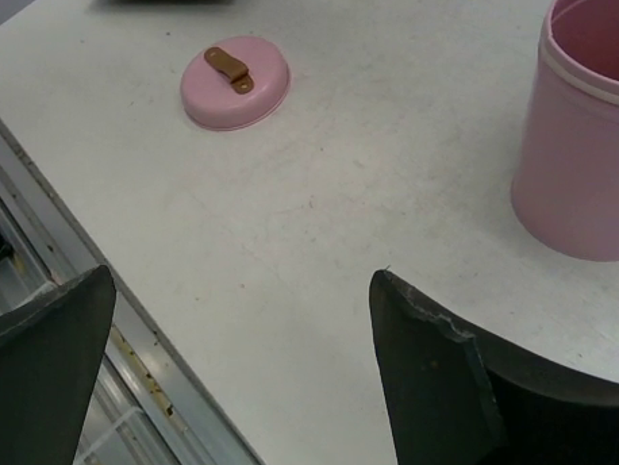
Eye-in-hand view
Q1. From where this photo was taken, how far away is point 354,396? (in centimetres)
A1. Around 35.4 centimetres

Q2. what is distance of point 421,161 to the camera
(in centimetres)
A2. Around 43.7 centimetres

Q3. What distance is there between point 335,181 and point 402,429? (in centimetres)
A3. Around 33.4 centimetres

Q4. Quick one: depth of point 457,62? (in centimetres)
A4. Around 48.1 centimetres

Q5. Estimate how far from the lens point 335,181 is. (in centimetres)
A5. Around 44.4 centimetres

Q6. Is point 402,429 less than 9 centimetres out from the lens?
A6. No

